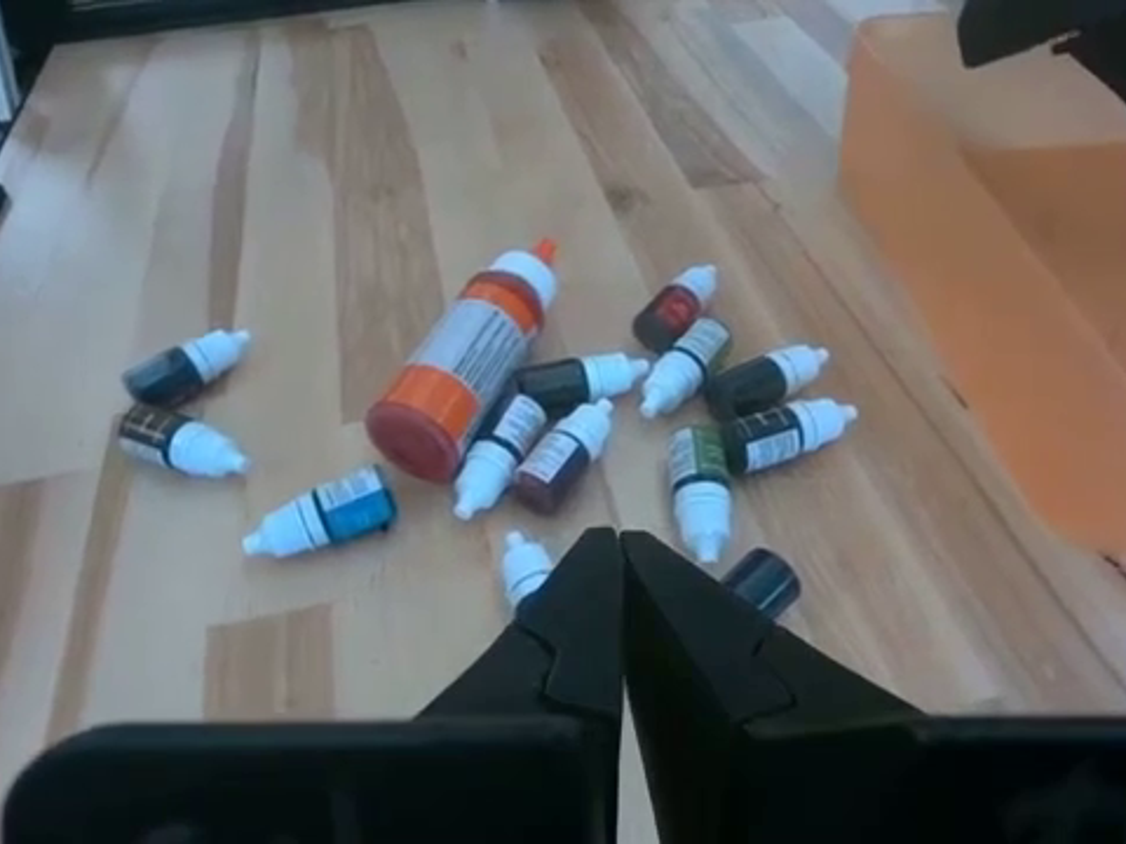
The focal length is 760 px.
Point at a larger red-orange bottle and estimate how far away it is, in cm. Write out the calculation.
Location: (425, 418)
Edges: (433, 329), (510, 375)
Size in pixels = sqrt((510 - 433)^2 + (375 - 329)^2) = 90 px
Physical size: about 3.1 cm
Depth = focal length * physical size / size in pixels = 760 * 3.1 / 90 = 26.2 cm
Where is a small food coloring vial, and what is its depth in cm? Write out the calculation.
Location: (179, 371)
Edges: (132, 397), (250, 339)
Size in pixels = sqrt((250 - 132)^2 + (397 - 339)^2) = 131 px
Physical size: about 4.9 cm
Depth = focal length * physical size / size in pixels = 760 * 4.9 / 131 = 28.4 cm
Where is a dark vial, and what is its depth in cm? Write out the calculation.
Location: (763, 582)
Edges: (741, 560), (787, 606)
Size in pixels = sqrt((787 - 741)^2 + (606 - 560)^2) = 65 px
Physical size: about 1.8 cm
Depth = focal length * physical size / size in pixels = 760 * 1.8 / 65 = 21.0 cm
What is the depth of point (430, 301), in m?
0.33
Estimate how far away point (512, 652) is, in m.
0.07
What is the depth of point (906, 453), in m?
0.27
